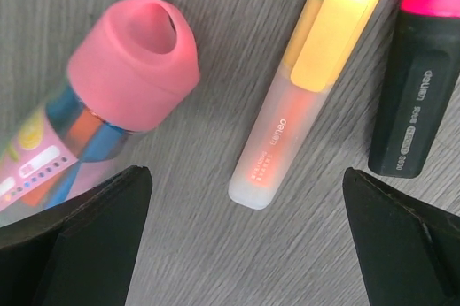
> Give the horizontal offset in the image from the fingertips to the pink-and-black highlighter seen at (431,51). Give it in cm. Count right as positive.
6.6
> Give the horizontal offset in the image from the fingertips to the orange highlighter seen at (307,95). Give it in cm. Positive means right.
2.4
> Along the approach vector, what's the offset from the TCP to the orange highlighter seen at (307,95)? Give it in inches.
0.7
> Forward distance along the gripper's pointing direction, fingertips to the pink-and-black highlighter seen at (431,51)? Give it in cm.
1.8
